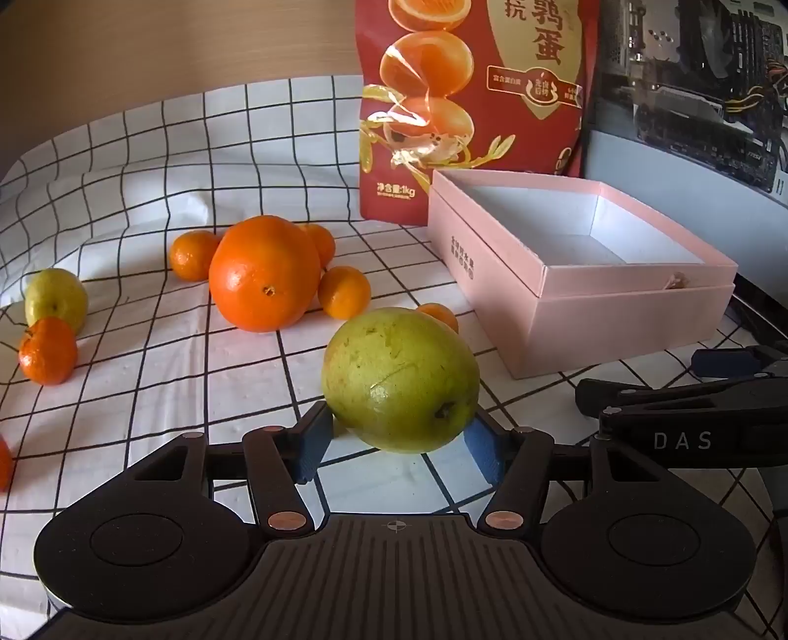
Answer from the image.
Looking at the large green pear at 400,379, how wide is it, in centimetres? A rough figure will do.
~5 centimetres
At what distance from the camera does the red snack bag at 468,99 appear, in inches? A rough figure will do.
~11 inches
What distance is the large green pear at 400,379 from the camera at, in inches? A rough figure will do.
~4 inches
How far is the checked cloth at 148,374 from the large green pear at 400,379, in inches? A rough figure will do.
~7 inches
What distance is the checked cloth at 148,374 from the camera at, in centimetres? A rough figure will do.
~19 centimetres
